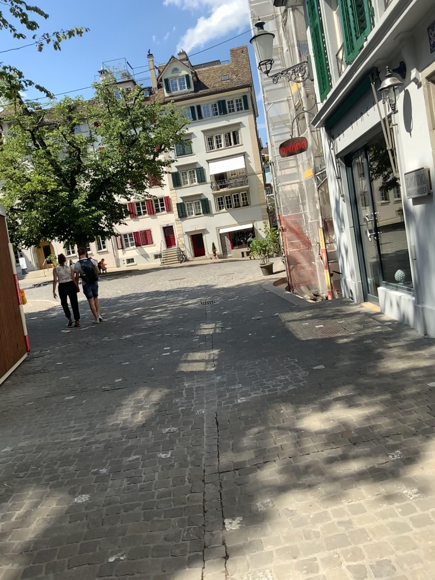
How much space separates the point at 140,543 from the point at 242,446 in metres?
1.09

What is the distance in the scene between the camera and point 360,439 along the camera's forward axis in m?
3.07

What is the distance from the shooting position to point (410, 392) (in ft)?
12.0

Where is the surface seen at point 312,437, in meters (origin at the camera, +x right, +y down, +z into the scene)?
(0.63, 1.00, 3.25)

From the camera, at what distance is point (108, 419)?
4.26m

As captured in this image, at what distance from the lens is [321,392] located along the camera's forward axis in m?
4.08

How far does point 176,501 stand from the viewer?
109 inches

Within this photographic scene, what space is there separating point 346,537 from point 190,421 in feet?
6.51

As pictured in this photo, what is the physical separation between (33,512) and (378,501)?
6.44 feet

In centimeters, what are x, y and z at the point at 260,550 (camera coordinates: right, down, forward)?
(19, 119, 220)

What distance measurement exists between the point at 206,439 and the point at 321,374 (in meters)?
1.47

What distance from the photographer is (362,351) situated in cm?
500

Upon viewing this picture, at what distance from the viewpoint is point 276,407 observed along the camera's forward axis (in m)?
3.93

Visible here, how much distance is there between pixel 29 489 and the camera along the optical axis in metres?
3.17

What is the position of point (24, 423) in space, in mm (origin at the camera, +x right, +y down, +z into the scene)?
(-1759, 1231, 4406)

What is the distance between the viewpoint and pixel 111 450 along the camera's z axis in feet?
11.8
